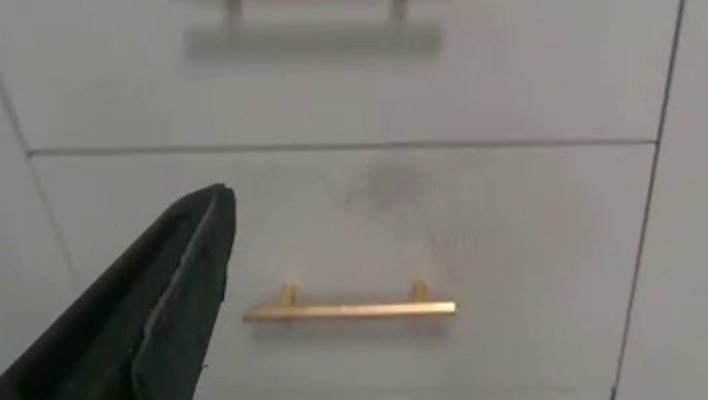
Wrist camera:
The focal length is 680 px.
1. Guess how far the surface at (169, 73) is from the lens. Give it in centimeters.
about 41.0 cm
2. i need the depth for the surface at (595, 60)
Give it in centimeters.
about 37.5 cm
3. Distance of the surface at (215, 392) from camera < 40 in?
yes
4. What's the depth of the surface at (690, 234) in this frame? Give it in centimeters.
about 43.9 cm
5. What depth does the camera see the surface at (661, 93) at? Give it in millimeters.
about 382 mm
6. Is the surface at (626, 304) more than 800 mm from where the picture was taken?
no
